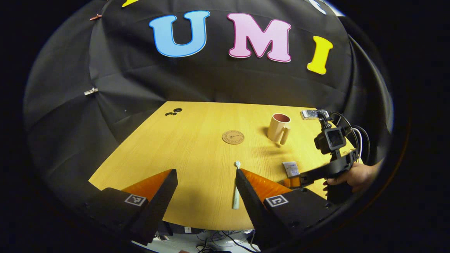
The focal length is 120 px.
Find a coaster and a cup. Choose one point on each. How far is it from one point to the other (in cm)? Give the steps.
Coaster: pixel (232, 137), depth ~ 47.8 cm
Cup: pixel (279, 127), depth ~ 40.3 cm
Gap in the image plane ~ 17.2 cm
Depth gap = 47.8 - 40.3 = 7.5 cm
Total distance = sqrt(gap in the image plane**2 + depth gap**2) = sqrt(17.2**2 + 7.5**2) = 18.8 cm
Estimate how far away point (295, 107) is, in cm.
71.4
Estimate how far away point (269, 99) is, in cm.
72.1
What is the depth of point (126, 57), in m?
0.561
